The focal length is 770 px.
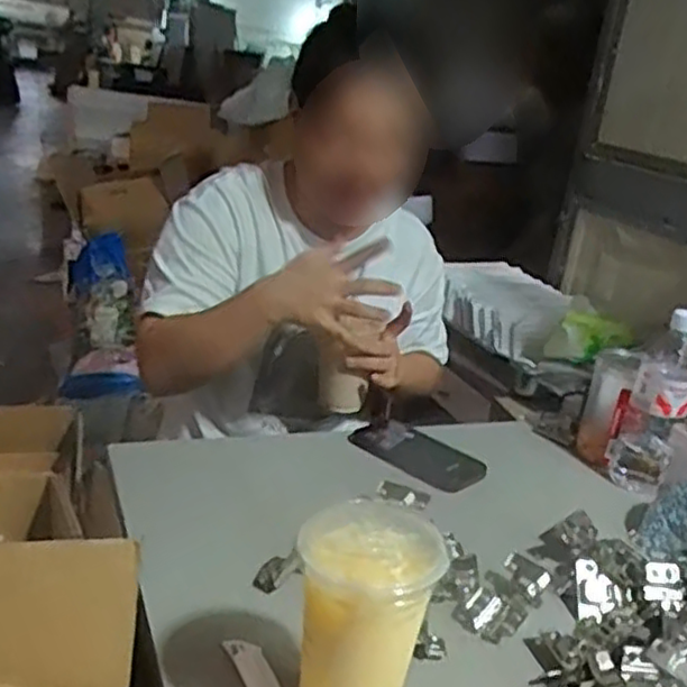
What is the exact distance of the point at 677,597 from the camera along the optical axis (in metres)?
0.646

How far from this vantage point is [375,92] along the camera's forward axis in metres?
0.900

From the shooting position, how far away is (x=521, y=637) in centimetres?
61.3

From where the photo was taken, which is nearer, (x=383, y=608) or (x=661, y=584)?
(x=383, y=608)

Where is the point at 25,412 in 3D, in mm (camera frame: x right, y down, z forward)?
(-409, 92, 1039)

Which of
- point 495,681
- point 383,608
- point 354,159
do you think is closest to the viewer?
point 383,608

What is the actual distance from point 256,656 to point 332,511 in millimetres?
161

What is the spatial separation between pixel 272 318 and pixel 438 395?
2.284 ft

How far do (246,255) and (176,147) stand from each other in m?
1.624

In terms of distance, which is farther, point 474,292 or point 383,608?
point 474,292

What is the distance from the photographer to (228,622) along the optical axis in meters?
0.593

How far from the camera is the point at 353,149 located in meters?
0.963

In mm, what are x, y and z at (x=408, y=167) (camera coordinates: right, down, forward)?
(85, -224, 1008)

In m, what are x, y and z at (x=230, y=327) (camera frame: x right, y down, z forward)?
(-0.138, -0.018, 0.978)

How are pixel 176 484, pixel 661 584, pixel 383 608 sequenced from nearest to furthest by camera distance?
pixel 383 608
pixel 661 584
pixel 176 484

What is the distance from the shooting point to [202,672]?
21.68 inches

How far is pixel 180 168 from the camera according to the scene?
8.121ft

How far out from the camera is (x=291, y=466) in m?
0.898

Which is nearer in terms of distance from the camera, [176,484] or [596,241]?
[176,484]

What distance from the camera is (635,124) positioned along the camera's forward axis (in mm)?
1472

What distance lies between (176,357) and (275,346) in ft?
0.426

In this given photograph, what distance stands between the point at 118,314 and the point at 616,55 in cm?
154.7

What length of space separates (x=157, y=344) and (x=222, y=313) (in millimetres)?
98
